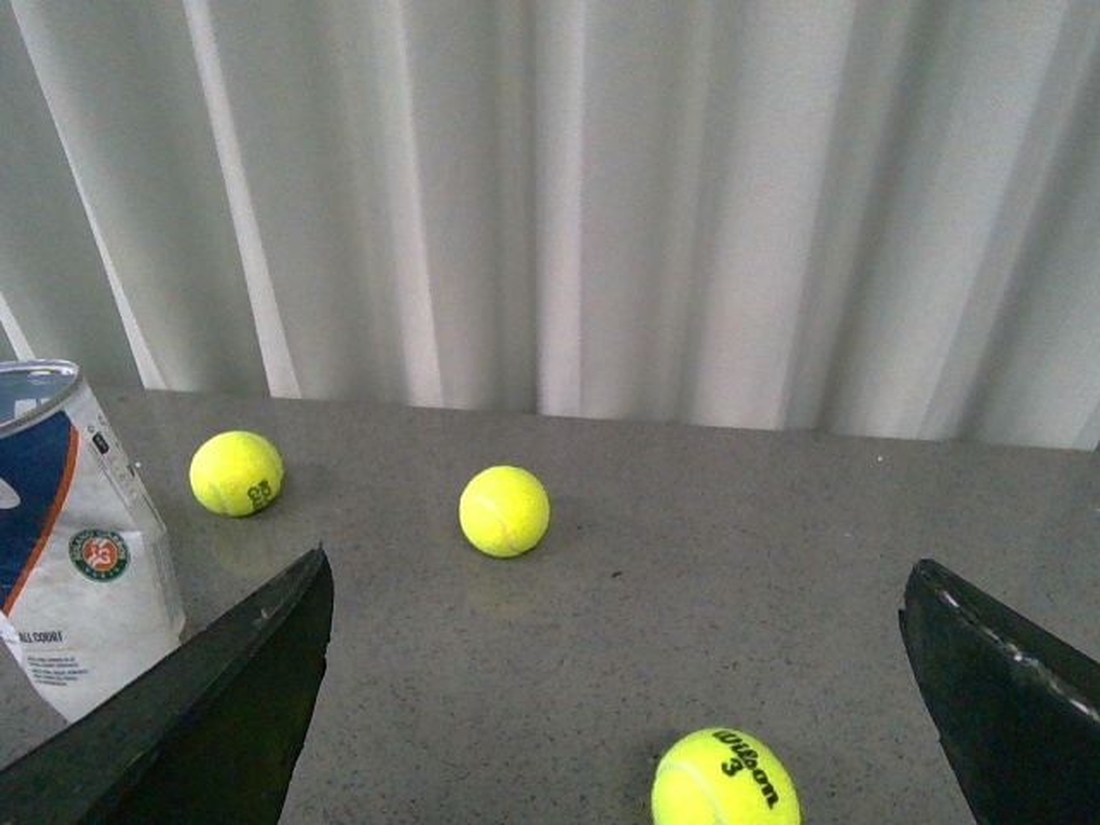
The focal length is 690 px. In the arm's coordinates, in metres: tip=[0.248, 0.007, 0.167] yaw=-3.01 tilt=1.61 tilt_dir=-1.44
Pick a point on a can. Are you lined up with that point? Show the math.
Can: at (78, 535)
Where the gripper would land, going straight down: below the picture
Offset right in the picture ≈ -0.226 m
Offset up in the picture ≈ 0.168 m
Picture right, in the arm's axes = (cos(yaw), sin(yaw)) = (cos(-3.01), sin(-3.01)) = (-0.991, -0.131)
Picture up, in the arm's axes = (-sin(yaw), cos(yaw)) = (0.131, -0.991)
Move = offset right × picture right + offset up × picture up = -0.226 × (-0.991, -0.131) + 0.168 × (0.131, -0.991) = (0.246, -0.137) m
New position = tip + move = (0.248, 0.007) + (0.246, -0.137) = (0.494, -0.130) m
Length of the move = √(0.246² + (-0.137)²) = 0.282 m
Lined up (within 0.02 m)? 0.282 ≥ 0.02, so no
